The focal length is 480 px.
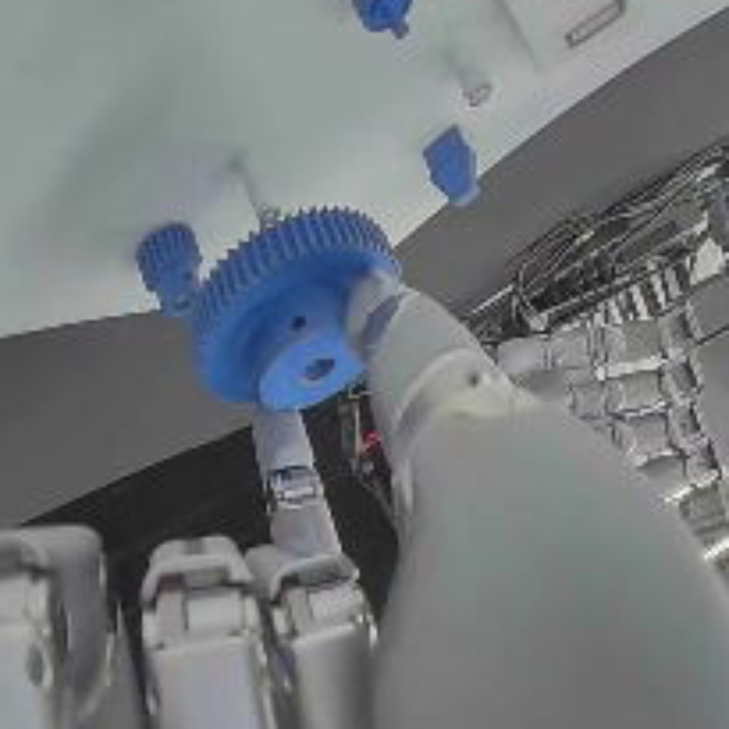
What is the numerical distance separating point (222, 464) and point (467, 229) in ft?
2.010

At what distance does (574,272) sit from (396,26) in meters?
0.587

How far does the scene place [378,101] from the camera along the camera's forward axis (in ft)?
0.526

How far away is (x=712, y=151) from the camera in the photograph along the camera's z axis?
1.464 feet

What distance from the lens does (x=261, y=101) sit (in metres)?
0.133

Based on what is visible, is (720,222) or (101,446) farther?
(720,222)

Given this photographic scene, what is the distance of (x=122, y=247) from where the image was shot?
15.1 centimetres

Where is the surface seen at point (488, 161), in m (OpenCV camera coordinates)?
(0.063, -0.087, 0.244)

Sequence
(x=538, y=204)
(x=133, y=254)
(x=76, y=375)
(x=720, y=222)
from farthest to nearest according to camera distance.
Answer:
(x=720, y=222) > (x=538, y=204) > (x=76, y=375) > (x=133, y=254)

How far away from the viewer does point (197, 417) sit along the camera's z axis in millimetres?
396

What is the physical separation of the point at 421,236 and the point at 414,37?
0.178 metres

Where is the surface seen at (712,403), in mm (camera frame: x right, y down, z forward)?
(184, 9, 213)

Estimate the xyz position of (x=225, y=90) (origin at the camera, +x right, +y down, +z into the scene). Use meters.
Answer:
(-0.037, -0.059, 0.122)

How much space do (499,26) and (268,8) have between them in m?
0.082

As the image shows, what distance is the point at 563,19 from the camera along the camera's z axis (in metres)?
0.142

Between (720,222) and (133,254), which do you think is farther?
(720,222)

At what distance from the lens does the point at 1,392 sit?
0.572 ft

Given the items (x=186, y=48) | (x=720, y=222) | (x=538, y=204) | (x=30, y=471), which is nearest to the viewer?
(x=186, y=48)

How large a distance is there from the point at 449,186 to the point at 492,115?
0.038 meters

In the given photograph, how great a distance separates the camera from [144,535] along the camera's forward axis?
699 mm

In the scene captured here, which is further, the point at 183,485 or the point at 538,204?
the point at 183,485

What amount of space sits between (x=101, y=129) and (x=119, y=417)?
0.212 m

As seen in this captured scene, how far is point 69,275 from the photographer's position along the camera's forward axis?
0.145 meters
